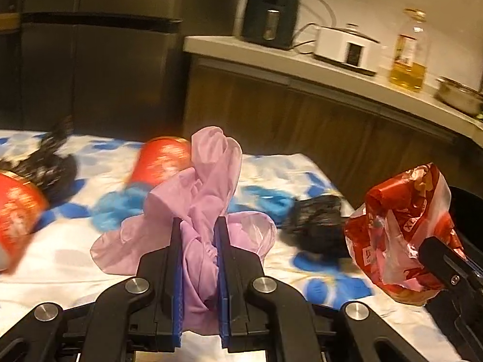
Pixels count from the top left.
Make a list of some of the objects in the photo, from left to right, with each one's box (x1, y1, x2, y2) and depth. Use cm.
black plastic bag: [281, 194, 349, 259]; 28.7 cm
white toaster: [314, 24, 381, 76]; 93.5 cm
cooking oil bottle: [390, 8, 429, 91]; 91.3 cm

